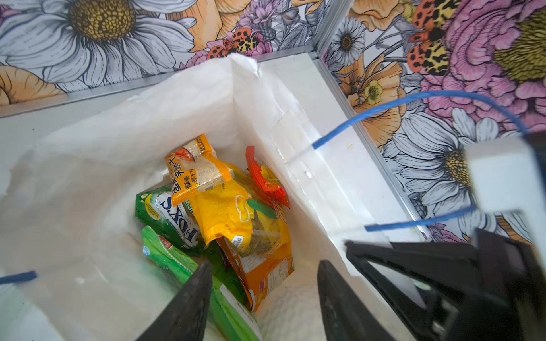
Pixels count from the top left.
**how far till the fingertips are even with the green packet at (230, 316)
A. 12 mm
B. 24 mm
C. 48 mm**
C

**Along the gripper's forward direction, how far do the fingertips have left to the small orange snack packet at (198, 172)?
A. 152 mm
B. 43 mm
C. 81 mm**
A

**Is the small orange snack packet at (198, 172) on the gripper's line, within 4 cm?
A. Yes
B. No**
B

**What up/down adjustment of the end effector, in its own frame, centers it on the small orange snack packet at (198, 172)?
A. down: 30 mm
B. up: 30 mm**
A

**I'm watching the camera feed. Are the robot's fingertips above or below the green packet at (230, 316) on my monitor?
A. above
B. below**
A

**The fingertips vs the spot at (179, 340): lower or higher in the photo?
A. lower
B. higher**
B

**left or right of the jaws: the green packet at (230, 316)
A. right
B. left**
B

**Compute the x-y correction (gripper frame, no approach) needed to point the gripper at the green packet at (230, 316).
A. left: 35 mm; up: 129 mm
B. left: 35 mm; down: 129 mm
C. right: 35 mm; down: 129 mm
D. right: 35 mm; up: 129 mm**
B

